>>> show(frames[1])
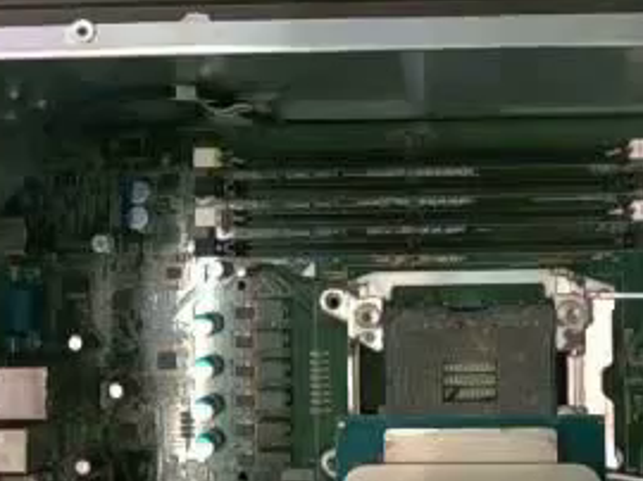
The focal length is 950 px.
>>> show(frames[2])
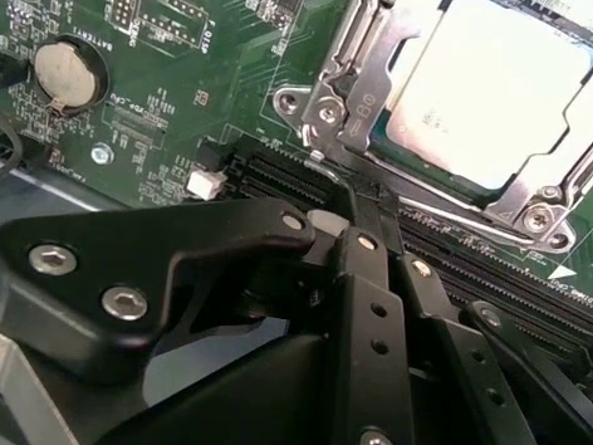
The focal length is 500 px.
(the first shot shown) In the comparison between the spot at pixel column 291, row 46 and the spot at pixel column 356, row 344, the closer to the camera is the spot at pixel column 291, row 46.
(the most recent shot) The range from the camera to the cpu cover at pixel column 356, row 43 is 13.2 centimeters.
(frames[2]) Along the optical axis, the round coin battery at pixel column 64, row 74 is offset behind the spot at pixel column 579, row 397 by 6.2 centimeters.
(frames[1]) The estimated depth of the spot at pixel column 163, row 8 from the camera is 19.0 centimeters.
